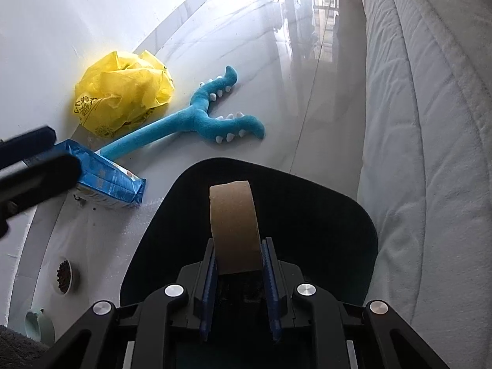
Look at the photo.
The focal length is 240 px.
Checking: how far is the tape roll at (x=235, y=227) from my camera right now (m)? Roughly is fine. 0.11
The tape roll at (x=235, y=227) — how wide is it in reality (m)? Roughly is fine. 0.02
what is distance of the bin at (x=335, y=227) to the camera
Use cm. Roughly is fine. 21
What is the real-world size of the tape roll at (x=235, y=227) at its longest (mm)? 45
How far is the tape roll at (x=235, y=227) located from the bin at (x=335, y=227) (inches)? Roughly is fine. 5
